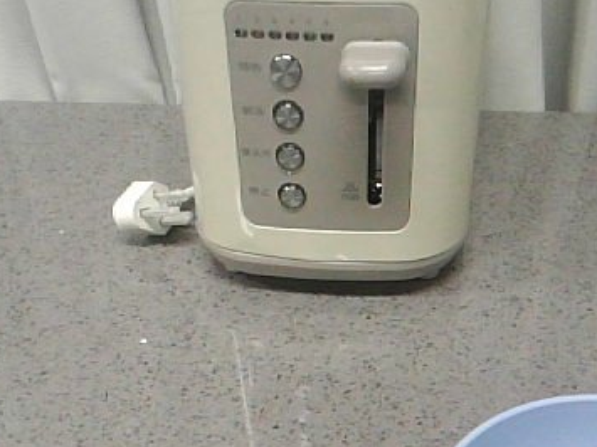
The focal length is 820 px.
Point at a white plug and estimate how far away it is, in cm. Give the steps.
Pixel: (147, 209)
Opposite edges: (152, 182), (152, 234)
Size in pixels = 234 - 182 = 52 px
Physical size: about 3.0 cm
Depth = focal length * physical size / size in pixels = 820 * 3.0 / 52 = 47.3 cm
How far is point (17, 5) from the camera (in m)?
0.608
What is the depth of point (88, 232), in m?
0.497
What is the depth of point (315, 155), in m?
0.389
